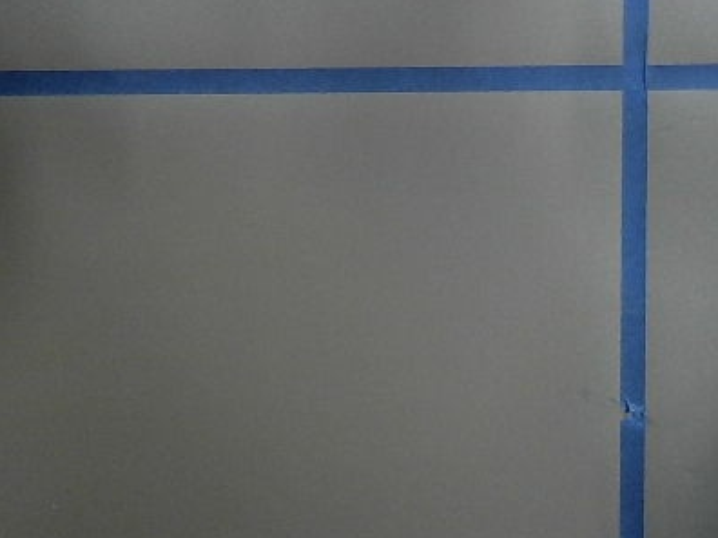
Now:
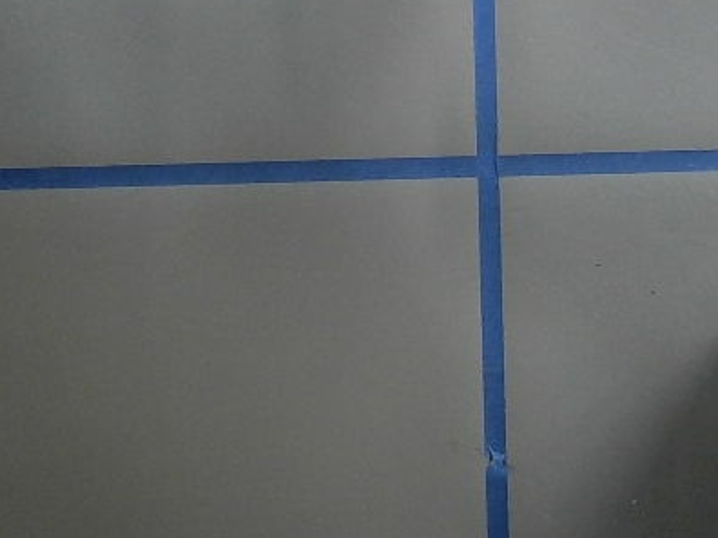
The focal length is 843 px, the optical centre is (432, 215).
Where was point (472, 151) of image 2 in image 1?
[617, 59]
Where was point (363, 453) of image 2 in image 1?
[483, 401]
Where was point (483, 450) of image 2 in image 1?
[618, 400]
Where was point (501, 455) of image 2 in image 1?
[638, 407]
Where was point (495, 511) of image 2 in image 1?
[630, 469]
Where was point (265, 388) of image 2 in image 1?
[373, 326]
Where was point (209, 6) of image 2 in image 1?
out of view
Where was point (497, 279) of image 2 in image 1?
[641, 209]
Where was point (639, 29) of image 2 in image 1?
out of view
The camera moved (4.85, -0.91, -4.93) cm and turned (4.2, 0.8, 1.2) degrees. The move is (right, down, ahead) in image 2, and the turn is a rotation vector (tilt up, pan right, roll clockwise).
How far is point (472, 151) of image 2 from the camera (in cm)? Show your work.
Match in image 1: (617, 59)
Lens distortion: small
Without the rotation = (617, 59) rotated by (-4.2, -0.8, -1.2) degrees = (600, 119)
Shift in x = 600 - 472 = 128 px
Pixels from centre = 600 - 432 = 168 px
Depth = (focal length * move right - pixels from centre * move ahead) / shift = (843 * 4.85 - 168 * (-4.93)) / 128 = (4088.55 - (-828.24)) / 128 = 4916.79 / 128 = 38.4 cm
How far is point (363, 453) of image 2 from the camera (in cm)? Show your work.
Match in image 1: (483, 401)
Lens distortion: small
Without the rotation = (483, 401) rotated by (-4.2, -0.8, -1.2) degrees = (477, 466)
Shift in x = 477 - 363 = 114 px
Pixels from centre = 477 - 432 = 45 px
Depth = (focal length * move right - pixels from centre * move ahead) / shift = (843 * 4.85 - 45 * (-4.93)) / 114 = (4088.55 - (-221.85)) / 114 = 4310.4 / 114 = 37.8 cm
